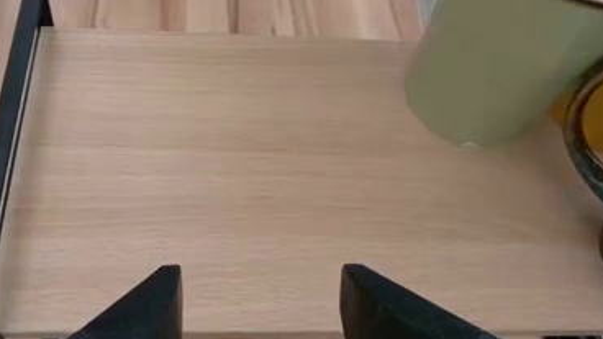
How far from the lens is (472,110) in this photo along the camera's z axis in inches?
12.68

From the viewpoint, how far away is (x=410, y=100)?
1.168 ft

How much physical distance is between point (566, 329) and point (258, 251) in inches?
6.53

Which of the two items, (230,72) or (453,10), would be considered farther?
(230,72)

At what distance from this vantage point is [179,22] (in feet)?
1.811

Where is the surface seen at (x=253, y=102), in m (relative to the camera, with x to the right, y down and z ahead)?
(-0.031, -0.041, 0.328)

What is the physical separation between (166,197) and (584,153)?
22.5 centimetres

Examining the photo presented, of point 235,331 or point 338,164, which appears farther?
point 338,164

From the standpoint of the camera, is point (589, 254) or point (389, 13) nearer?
point (589, 254)

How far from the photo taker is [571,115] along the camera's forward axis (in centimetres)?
30.1

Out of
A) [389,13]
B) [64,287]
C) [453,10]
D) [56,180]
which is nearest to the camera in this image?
[64,287]

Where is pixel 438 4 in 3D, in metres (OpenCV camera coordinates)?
(0.076, -0.095, 0.324)

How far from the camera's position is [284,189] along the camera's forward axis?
30.0cm

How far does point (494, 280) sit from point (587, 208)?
0.278 feet

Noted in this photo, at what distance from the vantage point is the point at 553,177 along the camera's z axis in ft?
1.144

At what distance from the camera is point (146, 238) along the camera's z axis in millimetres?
265

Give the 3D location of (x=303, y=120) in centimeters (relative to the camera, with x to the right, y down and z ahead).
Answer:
(0.0, -3.0, 32.9)

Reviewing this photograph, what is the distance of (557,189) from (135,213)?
0.823 feet

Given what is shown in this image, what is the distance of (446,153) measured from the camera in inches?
13.38

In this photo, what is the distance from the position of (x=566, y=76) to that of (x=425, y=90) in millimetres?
75

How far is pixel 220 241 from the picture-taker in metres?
0.273

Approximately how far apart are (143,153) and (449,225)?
17.7 centimetres

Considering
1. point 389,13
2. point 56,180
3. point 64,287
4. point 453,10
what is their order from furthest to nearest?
point 389,13
point 453,10
point 56,180
point 64,287
